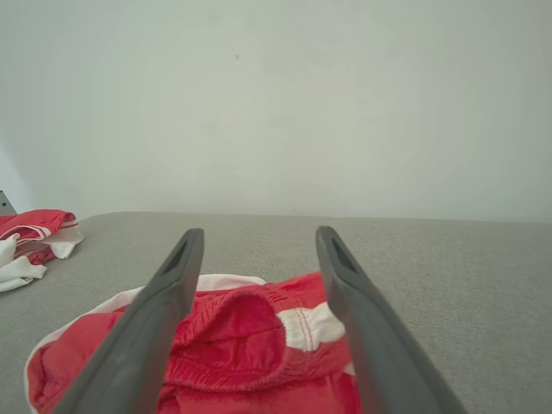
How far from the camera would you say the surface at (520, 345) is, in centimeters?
Roughly 19.1 centimeters
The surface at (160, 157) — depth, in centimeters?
Roughly 70.0 centimeters
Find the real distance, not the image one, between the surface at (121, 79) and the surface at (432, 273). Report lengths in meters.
Roughly 0.725 meters
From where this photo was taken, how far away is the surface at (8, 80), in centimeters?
Roughly 78.9 centimeters
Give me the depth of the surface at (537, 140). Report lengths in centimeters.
Roughly 42.0 centimeters
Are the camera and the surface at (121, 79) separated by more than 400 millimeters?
Yes
